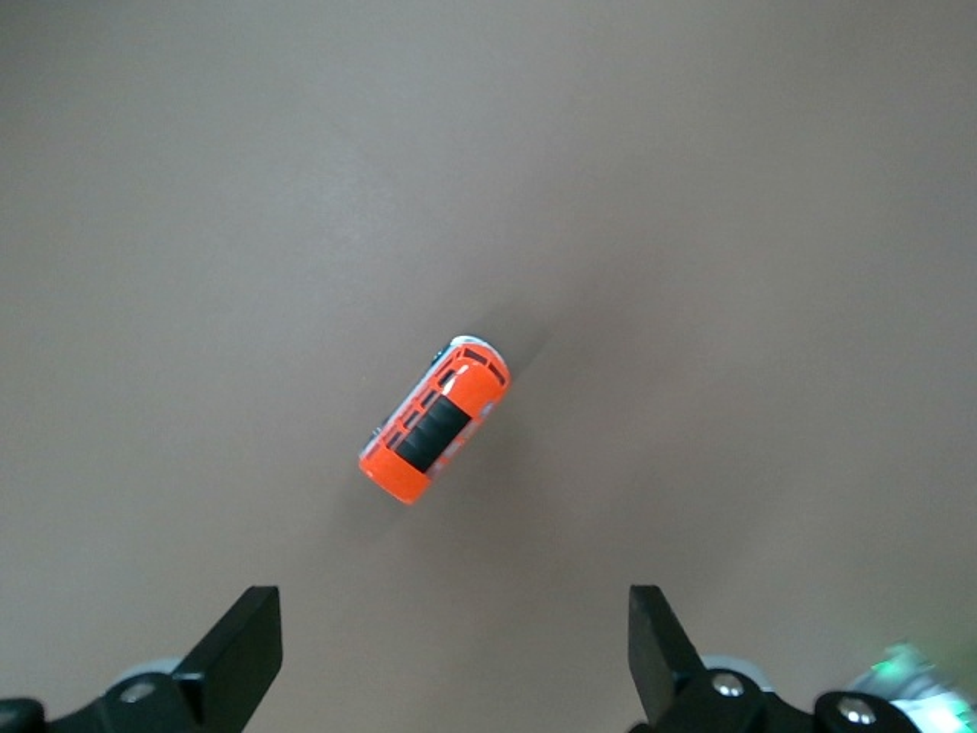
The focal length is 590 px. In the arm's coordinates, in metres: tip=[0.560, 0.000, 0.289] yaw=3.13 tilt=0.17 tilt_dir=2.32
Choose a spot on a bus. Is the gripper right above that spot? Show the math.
Bus: pixel (435, 420)
Where the gripper would land: (436, 393)
Error right in the image: about -0.002 m
Error up in the image: about -0.017 m
Image right, in the arm's axes = (cos(yaw), sin(yaw)) = (cos(3.13), sin(3.13)) = (-1.000, 0.012)
Image up, in the arm's axes = (-sin(yaw), cos(yaw)) = (-0.012, -1.000)
Move = error right * image right + error up * image up = -0.002 * (-1.000, 0.012) + (-0.017) * (-0.012, -1.000) = (0.002, 0.017) m
New position = tip + move = (0.560, 0.000) + (0.002, 0.017) = (0.562, 0.017) m
Distance to move = sqrt(0.002^2 + 0.017^2) = 0.017 m
Lined up (within 0.02 m)? 0.017 < 0.02, so yes
